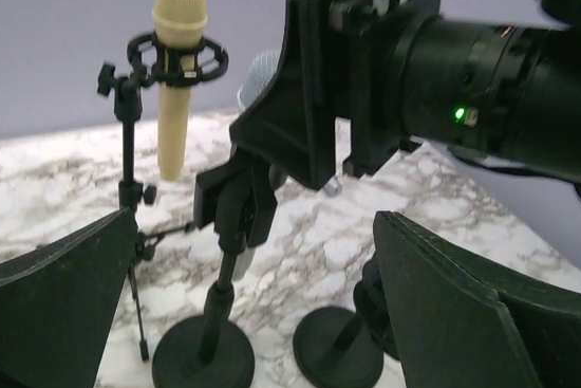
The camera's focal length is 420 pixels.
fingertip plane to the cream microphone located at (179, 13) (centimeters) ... 25.9
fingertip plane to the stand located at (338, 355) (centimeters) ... 6.1
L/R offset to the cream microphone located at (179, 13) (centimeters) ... left 7.8
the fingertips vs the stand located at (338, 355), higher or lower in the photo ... higher
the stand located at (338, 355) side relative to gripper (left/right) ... right
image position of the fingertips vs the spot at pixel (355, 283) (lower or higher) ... higher
